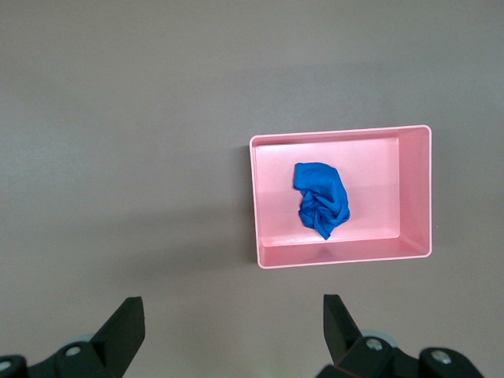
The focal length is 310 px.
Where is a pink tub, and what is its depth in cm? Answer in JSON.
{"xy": [382, 164], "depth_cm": 61.3}
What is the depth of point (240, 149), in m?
0.608
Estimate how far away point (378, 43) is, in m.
0.586
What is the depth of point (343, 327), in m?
0.118
